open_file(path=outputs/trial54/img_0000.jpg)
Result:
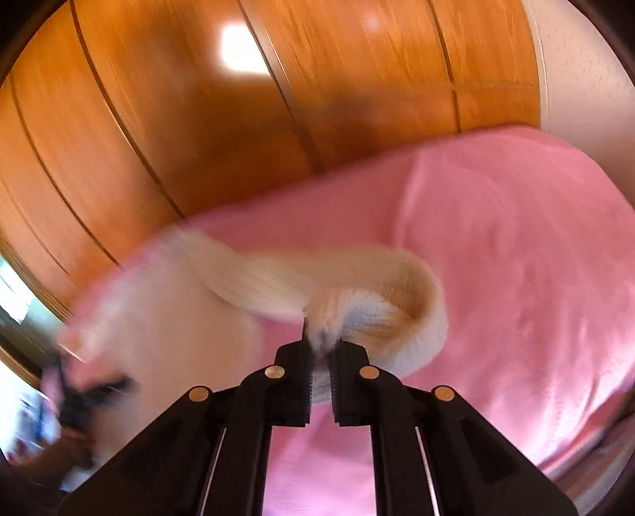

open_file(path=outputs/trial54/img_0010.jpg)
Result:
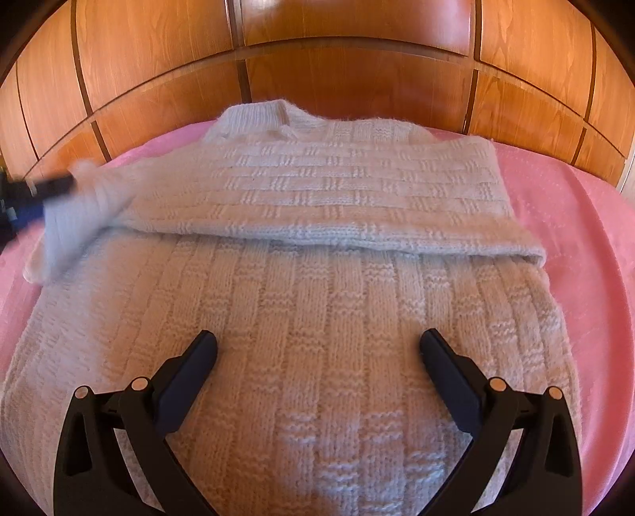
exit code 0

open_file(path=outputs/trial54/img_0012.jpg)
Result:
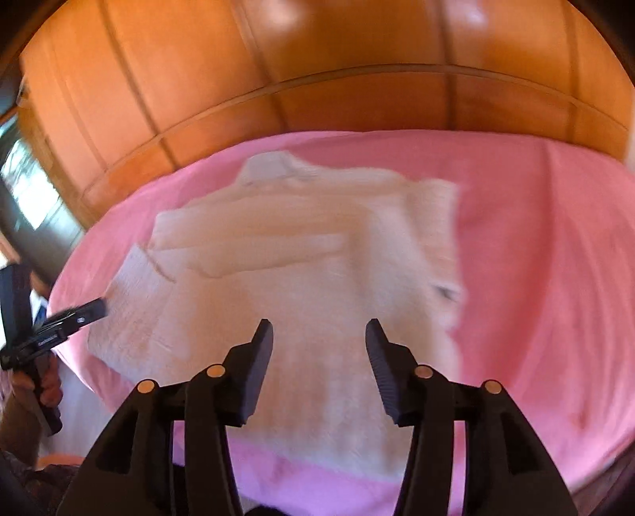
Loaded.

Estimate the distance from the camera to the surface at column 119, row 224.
57.4 cm.
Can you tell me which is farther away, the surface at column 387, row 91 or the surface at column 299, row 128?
The surface at column 299, row 128.
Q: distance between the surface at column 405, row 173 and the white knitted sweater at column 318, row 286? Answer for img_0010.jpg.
11.3 cm.
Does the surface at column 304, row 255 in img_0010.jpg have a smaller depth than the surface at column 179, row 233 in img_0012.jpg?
Yes.
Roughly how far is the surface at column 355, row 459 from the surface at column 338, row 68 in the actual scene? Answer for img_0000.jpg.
64.1 cm.
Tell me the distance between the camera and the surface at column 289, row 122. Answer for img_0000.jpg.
47.2 cm.
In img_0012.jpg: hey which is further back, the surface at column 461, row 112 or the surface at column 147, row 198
The surface at column 147, row 198.
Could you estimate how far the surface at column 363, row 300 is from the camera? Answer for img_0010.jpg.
12.7 cm.
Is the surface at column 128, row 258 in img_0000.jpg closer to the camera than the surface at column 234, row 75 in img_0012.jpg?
No.
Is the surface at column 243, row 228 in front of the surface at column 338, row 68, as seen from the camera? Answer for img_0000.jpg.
No.
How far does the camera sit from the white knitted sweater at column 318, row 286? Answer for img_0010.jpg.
13.4 cm.
